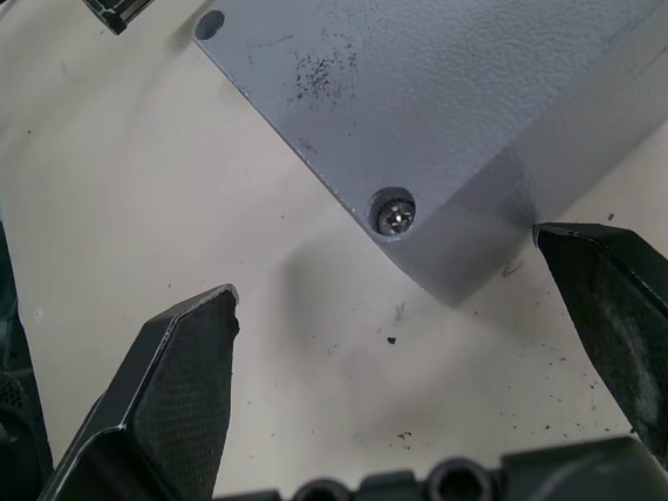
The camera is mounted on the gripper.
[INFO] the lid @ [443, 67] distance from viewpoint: 72 mm
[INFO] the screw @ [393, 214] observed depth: 71 mm
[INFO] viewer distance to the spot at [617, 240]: 77 mm
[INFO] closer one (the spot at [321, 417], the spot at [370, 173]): The spot at [370, 173]
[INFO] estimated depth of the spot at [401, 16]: 77 mm
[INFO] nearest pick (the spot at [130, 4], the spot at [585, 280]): The spot at [585, 280]
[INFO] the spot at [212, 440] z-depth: 82 mm
